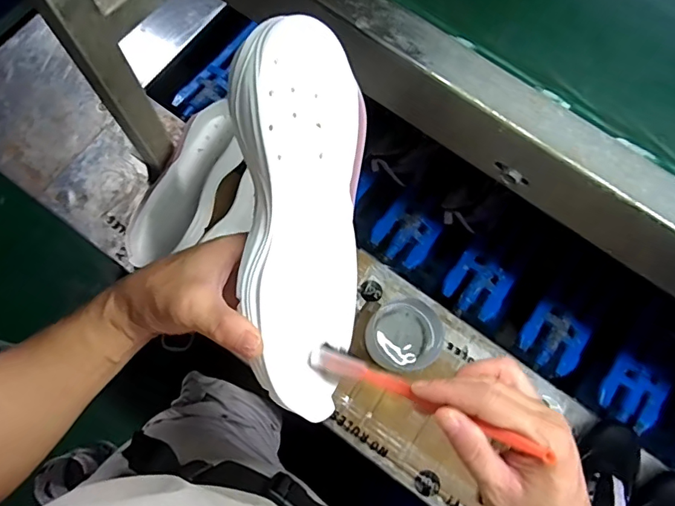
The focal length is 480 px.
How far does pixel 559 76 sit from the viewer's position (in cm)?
37.7

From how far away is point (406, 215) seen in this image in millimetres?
763

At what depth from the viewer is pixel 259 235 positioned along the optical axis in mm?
314

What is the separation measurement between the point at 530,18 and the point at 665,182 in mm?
168

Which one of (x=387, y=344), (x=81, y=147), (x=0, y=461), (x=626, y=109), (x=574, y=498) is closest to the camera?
(x=574, y=498)

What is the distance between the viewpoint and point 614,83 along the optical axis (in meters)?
0.380

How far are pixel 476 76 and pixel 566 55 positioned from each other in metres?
0.083

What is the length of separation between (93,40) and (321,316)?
35.6cm

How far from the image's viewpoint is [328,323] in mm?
367

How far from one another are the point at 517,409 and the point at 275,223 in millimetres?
193

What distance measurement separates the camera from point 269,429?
728mm

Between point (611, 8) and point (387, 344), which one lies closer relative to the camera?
point (611, 8)

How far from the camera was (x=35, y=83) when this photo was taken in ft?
2.457

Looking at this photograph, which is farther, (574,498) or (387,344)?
(387,344)

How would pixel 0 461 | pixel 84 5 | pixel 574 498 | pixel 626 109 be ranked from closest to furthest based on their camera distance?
pixel 574 498 → pixel 0 461 → pixel 626 109 → pixel 84 5

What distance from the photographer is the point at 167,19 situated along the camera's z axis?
0.807 m

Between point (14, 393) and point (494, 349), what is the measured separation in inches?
22.15

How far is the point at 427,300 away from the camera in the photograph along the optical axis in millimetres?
709

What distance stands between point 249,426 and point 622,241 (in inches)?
20.92

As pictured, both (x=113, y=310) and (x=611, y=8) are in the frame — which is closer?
(x=113, y=310)

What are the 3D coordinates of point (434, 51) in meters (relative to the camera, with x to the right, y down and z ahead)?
(0.076, -0.158, 0.372)

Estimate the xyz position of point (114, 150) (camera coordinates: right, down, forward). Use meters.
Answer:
(-0.344, -0.159, 0.734)

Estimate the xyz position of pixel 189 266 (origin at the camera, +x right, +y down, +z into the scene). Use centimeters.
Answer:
(-10.2, 0.9, 32.9)
